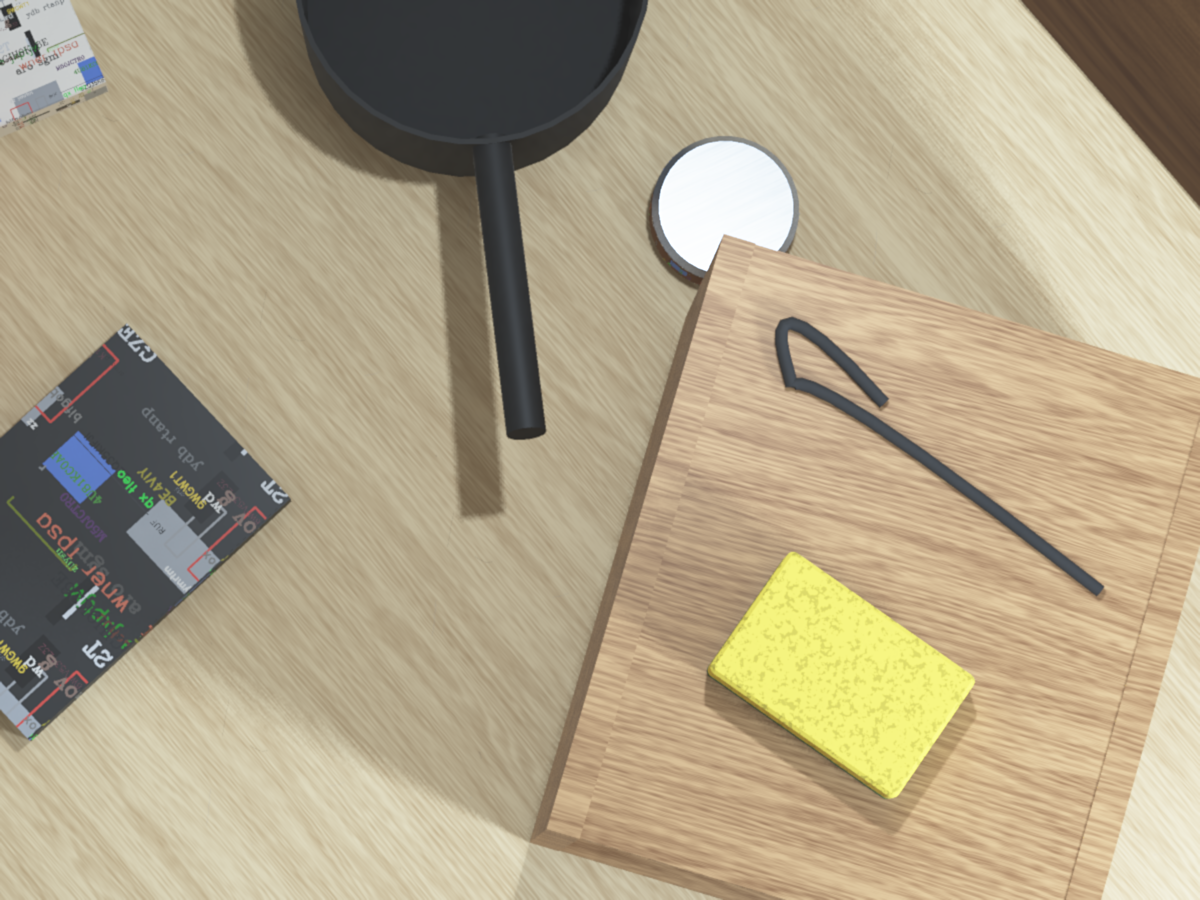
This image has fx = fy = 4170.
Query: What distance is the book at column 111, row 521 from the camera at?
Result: The camera is 2.37 meters from the book at column 111, row 521.
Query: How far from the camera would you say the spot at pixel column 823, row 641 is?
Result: 2.08 meters or so.
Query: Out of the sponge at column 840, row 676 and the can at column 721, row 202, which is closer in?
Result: Pretty sure it's the sponge.
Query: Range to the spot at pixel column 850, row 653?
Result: Maybe 2.08 meters.
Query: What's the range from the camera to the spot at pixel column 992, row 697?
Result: Looks like 2.11 meters.
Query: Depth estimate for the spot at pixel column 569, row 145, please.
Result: 2.42 meters from the camera.
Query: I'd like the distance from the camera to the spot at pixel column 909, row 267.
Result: It's 2.42 meters away.
